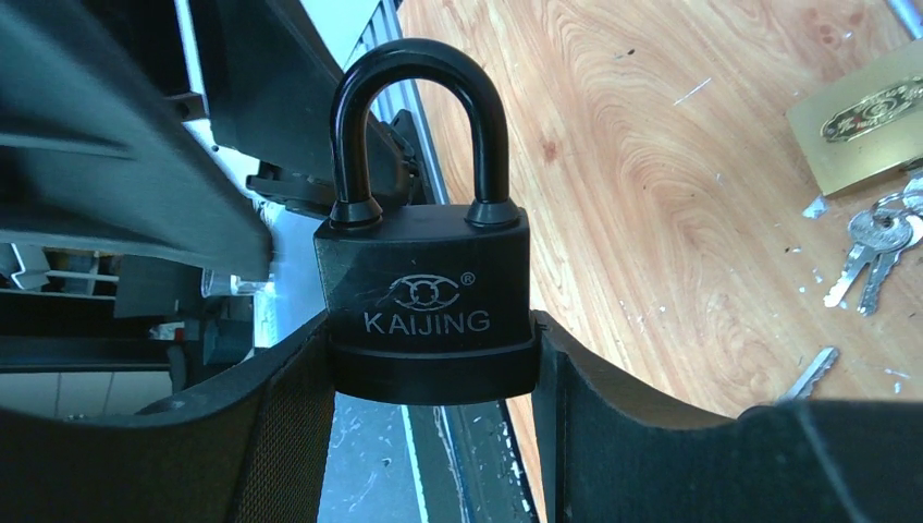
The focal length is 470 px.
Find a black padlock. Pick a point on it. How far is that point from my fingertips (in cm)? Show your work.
Where the fingertips would meet: at (438, 320), depth ≈ 14.9 cm
Black padlock: at (425, 266), depth ≈ 10.7 cm
Ahead = object depth - fingertip depth = 10.7 - 14.9 = -4.2 cm
Right of the fingertips ≈ -0.1 cm
Down from the fingertips ≈ -1.8 cm
Straight-line distance = √(ahead² + right² + down²) = √((-4.2)² + (-0.1)² + (-1.8)²) = 4.6 cm
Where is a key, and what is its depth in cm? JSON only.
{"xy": [876, 239], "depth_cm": 18.8}
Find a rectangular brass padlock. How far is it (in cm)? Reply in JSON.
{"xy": [857, 122], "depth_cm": 18.8}
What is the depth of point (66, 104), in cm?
9.7
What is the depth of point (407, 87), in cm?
53.3
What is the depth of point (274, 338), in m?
0.776
